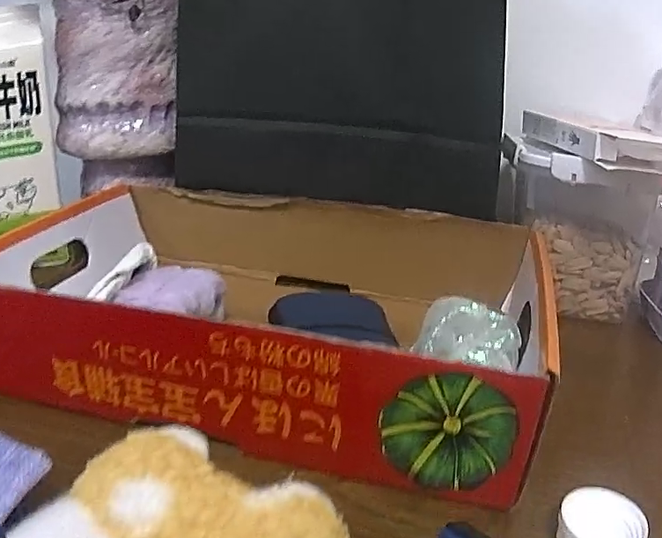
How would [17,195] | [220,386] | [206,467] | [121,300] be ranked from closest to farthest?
[206,467] < [220,386] < [121,300] < [17,195]

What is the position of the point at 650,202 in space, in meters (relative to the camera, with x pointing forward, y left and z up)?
(0.446, -0.238, 0.057)

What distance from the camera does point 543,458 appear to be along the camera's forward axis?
31.2cm

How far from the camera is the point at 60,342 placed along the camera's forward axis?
0.302 m

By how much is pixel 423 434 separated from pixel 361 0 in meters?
0.323

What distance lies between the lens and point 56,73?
0.510 metres

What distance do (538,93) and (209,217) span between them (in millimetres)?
307

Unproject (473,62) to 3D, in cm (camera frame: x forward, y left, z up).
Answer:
(44.0, -10.3, 14.7)

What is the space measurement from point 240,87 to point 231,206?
3.71 inches

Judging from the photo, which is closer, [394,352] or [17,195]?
[394,352]

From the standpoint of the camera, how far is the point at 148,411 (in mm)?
304

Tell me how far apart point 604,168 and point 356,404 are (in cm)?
27.2

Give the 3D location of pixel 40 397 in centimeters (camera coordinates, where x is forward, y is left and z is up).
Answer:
(32.3, 15.6, -6.7)

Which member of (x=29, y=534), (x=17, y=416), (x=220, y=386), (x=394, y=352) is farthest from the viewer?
(x=17, y=416)

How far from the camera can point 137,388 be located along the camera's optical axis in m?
0.300

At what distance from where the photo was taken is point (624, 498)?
0.842 ft

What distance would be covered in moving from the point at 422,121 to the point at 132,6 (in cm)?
23.7

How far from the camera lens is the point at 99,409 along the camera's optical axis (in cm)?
31.3

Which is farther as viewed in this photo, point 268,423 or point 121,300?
point 121,300

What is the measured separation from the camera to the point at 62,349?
0.998ft

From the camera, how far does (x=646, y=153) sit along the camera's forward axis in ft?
1.350

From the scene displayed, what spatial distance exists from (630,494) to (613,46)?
39.9 centimetres

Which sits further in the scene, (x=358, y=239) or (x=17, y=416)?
(x=358, y=239)
